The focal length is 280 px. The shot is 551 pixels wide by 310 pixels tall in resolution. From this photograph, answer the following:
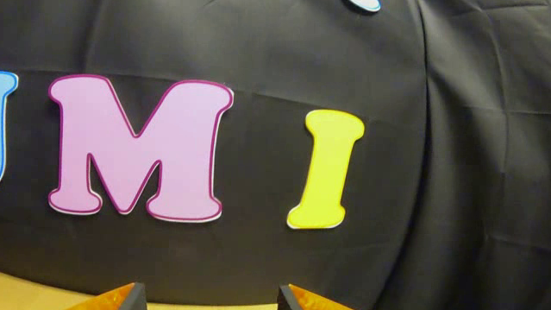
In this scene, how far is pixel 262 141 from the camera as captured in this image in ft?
1.847

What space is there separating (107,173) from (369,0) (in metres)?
0.847

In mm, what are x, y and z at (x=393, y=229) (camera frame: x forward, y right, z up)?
(750, 366, -241)

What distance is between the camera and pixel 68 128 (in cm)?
41.2

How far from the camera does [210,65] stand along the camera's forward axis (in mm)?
508

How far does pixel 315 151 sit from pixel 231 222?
253 mm

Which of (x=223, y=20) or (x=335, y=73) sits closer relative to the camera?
(x=223, y=20)

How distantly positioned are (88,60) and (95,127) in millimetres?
155

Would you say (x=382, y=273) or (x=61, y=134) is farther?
(x=382, y=273)

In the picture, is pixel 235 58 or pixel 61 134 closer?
pixel 61 134

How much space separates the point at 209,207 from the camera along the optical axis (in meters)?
0.538

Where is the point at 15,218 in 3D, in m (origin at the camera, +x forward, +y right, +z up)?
(0.385, -0.561, -0.160)

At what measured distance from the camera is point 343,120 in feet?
2.071

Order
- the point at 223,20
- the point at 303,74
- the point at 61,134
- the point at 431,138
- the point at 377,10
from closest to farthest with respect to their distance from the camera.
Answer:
1. the point at 61,134
2. the point at 223,20
3. the point at 303,74
4. the point at 377,10
5. the point at 431,138

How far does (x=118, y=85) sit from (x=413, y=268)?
976 millimetres

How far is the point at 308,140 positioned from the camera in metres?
0.602

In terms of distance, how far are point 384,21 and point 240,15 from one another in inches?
17.26

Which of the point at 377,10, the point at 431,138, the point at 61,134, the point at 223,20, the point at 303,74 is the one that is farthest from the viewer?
the point at 431,138

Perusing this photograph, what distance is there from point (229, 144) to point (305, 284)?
47.5cm

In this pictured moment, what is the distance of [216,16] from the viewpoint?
50.4cm

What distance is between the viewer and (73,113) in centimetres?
41.2

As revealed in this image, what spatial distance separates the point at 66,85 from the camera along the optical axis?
0.399 m

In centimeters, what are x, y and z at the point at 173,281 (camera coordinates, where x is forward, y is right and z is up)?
(55.3, -22.6, -34.0)
